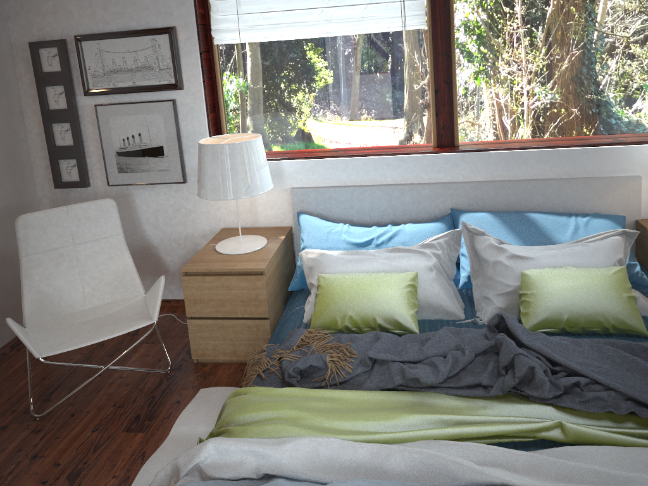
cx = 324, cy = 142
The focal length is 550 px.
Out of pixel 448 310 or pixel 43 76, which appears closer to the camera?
pixel 448 310

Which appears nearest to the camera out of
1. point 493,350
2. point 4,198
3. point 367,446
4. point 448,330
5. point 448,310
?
point 367,446

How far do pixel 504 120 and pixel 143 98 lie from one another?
82.3 inches

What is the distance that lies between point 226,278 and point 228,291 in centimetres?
7

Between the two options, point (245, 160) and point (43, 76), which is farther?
point (43, 76)

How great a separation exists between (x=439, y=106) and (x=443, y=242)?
82cm

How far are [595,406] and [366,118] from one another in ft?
6.21

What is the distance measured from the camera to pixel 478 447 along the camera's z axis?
159 cm

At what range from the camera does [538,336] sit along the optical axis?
1.99m

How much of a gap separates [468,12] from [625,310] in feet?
5.43

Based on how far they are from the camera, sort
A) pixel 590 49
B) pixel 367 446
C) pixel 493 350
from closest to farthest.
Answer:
pixel 367 446 → pixel 493 350 → pixel 590 49

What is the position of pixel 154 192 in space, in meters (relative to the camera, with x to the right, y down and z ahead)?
(-1.03, 0.30, 3.36)

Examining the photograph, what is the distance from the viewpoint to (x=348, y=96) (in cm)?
321

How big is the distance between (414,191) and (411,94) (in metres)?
0.55

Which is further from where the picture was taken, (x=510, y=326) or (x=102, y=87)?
(x=102, y=87)

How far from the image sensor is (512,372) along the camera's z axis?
1.79 m

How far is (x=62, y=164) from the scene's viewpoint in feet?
11.1

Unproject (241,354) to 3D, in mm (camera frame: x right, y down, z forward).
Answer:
(-411, 1054, 2747)

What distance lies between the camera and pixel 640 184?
287cm

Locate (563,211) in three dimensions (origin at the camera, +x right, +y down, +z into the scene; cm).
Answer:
(128, 37, 296)

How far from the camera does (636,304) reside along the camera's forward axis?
227 cm

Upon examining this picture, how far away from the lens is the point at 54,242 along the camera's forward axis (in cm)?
293

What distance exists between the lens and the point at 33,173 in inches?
137
